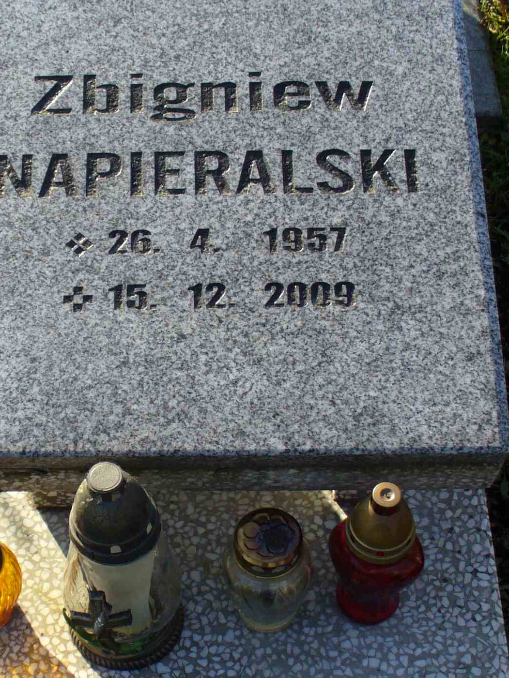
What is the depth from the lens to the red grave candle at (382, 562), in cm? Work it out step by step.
Opposite edges: (376, 484), (376, 623)
True size across the view ≈ 12.8 cm
Size in pixels = 623 − 484 = 139 px
Focal length ≈ 1320 px
Distance = focal length × true size ÷ size in pixels = 1320 × 12.8 ÷ 139 = 121.6 cm
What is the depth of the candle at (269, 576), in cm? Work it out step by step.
Opposite edges: (270, 506), (269, 632)
True size across the view ≈ 11.7 cm
Size in pixels = √((270 − 269)² + (632 − 506)²) = 126 px
Distance = focal length × true size ÷ size in pixels = 1320 × 11.7 ÷ 126 = 122.6 cm
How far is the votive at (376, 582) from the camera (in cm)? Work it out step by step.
Opposite edges: (346, 522), (347, 617)
True size across the view ≈ 8.9 cm
Size in pixels = √((347 − 346)² + (617 − 522)²) = 95 px
Distance = focal length × true size ÷ size in pixels = 1320 × 8.9 ÷ 95 = 123.7 cm
